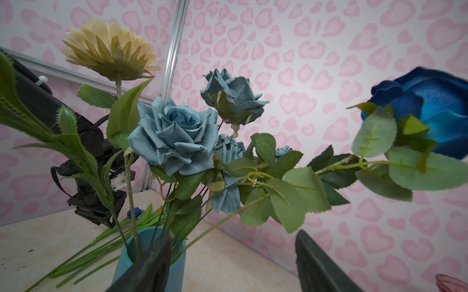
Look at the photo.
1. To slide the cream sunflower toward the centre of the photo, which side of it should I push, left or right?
left
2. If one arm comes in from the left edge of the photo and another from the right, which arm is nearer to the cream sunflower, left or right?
left
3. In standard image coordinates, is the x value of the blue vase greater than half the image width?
no
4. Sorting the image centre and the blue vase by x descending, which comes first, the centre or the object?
the centre
